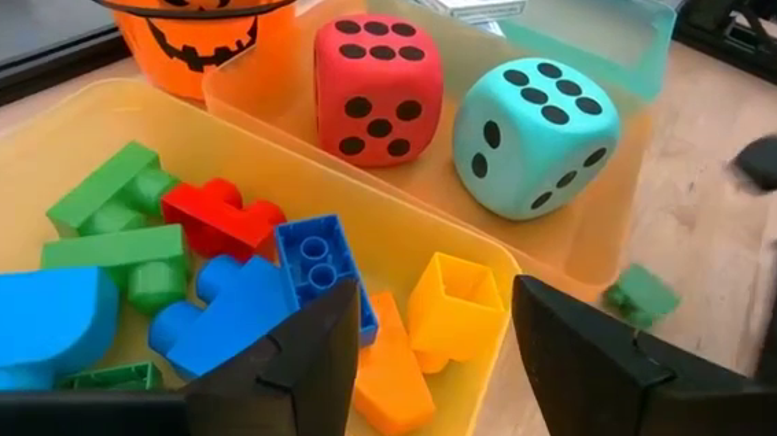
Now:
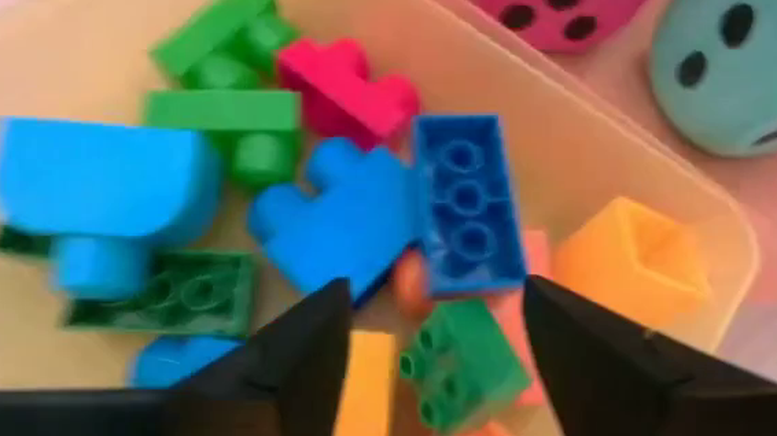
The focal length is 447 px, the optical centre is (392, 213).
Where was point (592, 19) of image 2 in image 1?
[405, 141]
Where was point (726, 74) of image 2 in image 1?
[498, 165]
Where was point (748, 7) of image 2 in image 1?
[494, 122]
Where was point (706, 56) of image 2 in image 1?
[484, 156]
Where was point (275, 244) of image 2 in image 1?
[175, 351]
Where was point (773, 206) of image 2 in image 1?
[562, 249]
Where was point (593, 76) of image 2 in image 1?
[419, 177]
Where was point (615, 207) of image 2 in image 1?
[435, 261]
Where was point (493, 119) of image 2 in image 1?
[334, 218]
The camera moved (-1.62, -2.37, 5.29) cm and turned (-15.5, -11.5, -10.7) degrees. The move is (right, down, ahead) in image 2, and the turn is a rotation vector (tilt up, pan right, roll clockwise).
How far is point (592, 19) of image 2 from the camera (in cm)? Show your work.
In image 1: (405, 141)
Lens distortion: small
Without the rotation = (405, 141) rotated by (15.5, 11.5, 10.7) degrees = (529, 17)
Shift in x = 529 - 592 = -63 px
Pixels from centre = 529 - 392 = 137 px
Depth = (focal length * move right - pixels from centre * move ahead) / shift = (447 * (-1.62) - 137 * 5.29) / (-63) = (-724.14 - 724.73) / (-63) = -1448.87 / (-63) = 23.0 cm
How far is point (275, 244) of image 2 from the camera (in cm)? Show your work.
In image 1: (175, 351)
Lens distortion: small
Without the rotation = (175, 351) rotated by (15.5, 11.5, 10.7) degrees = (274, 191)
Shift in y = 191 - 244 = -53 px
Pixels from centre = 191 - 213 = -22 px
Depth = (focal length * move down - pixels from centre * move ahead) / shift = (447 * (-2.37) - (-22) * 5.29) / (-53) = (-1059.39 - (-116.38)) / (-53) = -943.01 / (-53) = 17.8 cm
